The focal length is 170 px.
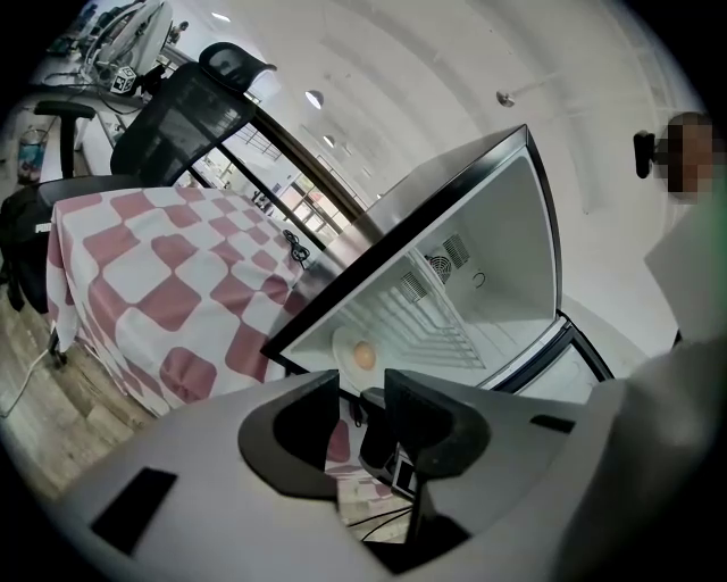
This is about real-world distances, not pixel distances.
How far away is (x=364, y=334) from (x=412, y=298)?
0.160 metres

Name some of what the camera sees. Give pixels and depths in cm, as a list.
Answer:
- egg (365, 355): 35.1 cm

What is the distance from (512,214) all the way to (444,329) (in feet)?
1.178

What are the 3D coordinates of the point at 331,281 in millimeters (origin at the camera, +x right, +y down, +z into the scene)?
(-33, -9, 180)

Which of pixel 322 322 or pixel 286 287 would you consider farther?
pixel 286 287

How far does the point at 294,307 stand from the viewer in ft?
0.756

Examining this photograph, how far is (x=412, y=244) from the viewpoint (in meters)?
0.163

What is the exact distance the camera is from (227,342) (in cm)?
20.2

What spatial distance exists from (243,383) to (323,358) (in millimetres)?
124

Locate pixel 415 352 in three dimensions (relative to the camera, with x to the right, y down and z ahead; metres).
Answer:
(0.161, 0.195, 0.496)

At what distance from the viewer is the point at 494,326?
0.368 meters

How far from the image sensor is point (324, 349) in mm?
282

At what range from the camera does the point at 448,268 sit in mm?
403

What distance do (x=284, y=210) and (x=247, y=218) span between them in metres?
0.264

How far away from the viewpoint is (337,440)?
226 millimetres

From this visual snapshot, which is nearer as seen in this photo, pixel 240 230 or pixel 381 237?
pixel 381 237

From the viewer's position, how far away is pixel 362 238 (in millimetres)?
216

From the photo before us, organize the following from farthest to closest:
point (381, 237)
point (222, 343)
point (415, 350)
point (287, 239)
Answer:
point (287, 239)
point (415, 350)
point (222, 343)
point (381, 237)
